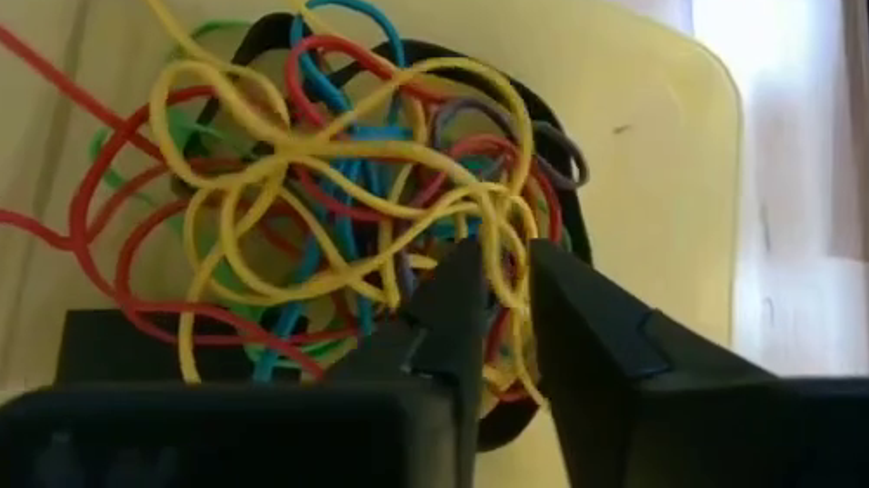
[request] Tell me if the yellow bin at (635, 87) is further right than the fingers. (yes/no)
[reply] yes
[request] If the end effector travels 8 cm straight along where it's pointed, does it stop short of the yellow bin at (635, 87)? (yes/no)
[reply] yes
